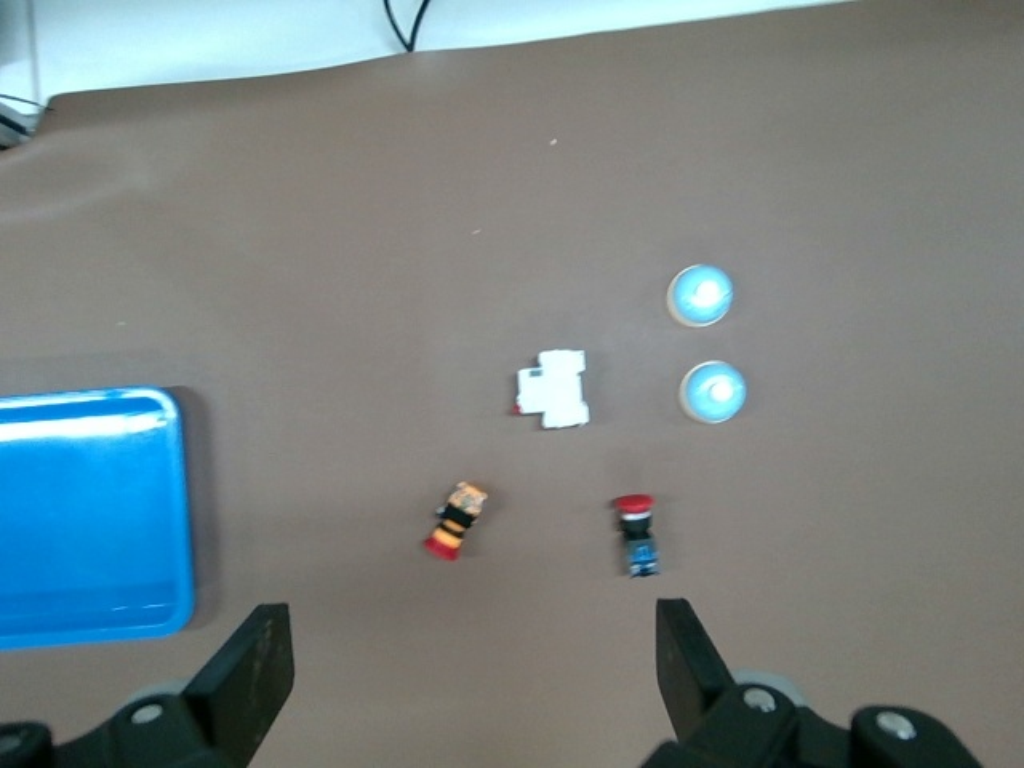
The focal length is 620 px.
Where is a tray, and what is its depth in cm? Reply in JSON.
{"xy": [93, 500], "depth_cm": 67.2}
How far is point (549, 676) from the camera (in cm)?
65.8
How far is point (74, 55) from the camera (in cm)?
68.4
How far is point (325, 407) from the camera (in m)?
0.669
